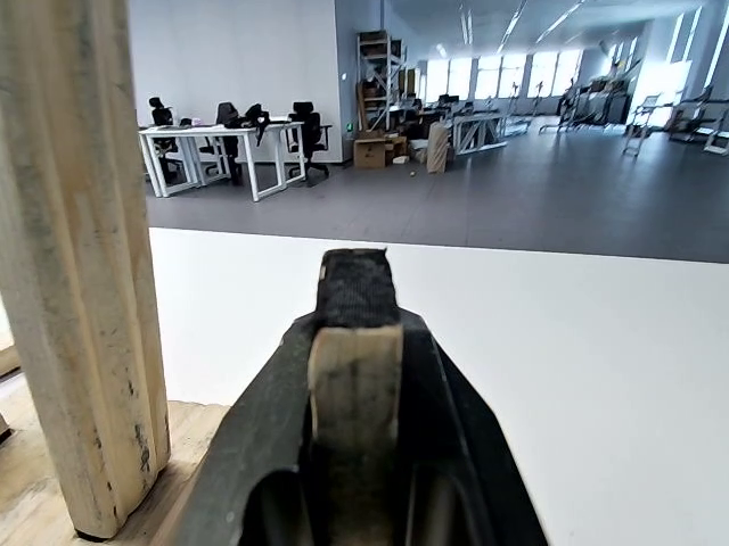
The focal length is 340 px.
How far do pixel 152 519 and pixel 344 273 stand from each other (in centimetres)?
13.1

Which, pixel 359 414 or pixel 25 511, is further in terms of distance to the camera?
pixel 25 511

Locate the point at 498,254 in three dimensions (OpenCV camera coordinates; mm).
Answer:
(133, -39, 335)

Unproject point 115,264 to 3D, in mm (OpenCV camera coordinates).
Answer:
(-72, -9, 102)

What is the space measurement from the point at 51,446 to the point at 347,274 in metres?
0.11

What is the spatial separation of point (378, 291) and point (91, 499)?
0.13m

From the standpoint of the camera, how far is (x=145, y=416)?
0.13 metres

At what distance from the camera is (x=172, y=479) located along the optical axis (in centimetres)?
14.6

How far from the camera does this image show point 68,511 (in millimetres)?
119

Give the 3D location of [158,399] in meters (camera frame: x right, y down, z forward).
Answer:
(-0.079, 0.041, 0.135)

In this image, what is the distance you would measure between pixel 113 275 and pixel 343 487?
9.1 cm

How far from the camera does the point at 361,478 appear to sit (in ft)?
0.20

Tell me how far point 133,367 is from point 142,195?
0.06 metres

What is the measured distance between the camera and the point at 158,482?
0.14 m

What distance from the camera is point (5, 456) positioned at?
0.15 meters

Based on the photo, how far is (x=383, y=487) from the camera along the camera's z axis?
0.06 metres

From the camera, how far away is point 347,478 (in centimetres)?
6.1

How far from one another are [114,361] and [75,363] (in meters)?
0.01

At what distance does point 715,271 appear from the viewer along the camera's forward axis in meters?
0.29
